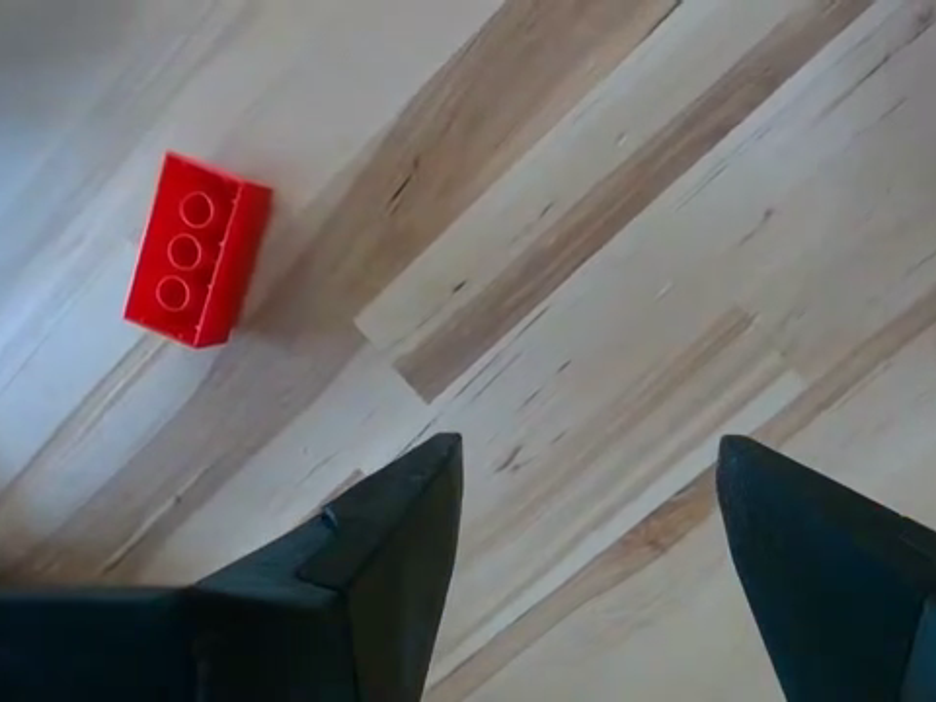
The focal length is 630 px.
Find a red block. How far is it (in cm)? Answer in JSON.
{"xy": [209, 215], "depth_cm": 23.1}
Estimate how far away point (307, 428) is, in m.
0.26
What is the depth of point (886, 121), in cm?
21.7
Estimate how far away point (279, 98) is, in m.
0.24
